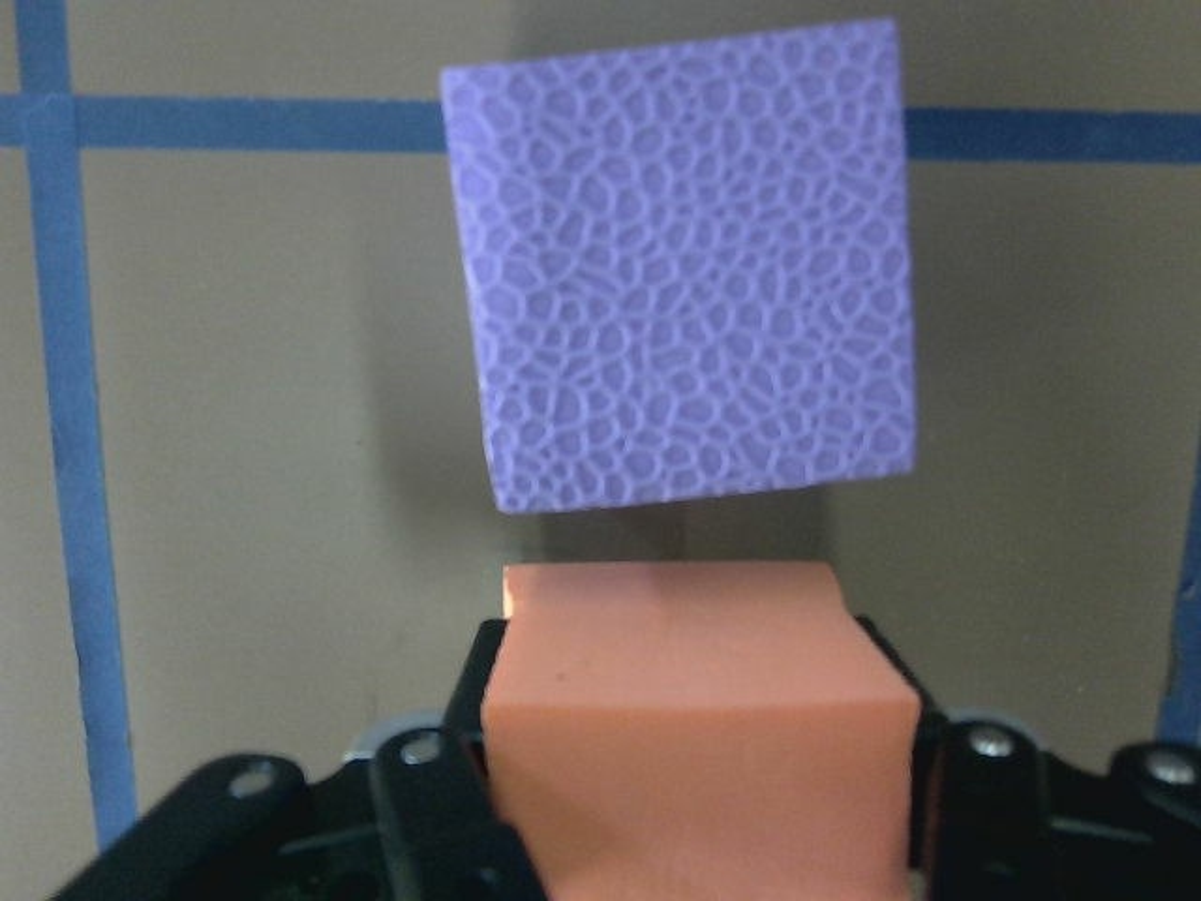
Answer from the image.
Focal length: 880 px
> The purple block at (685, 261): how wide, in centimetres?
5.8 cm
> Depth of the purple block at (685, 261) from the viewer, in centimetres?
11.4 cm
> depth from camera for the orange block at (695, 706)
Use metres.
0.111 m
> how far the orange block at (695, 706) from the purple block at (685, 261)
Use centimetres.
5.7 cm
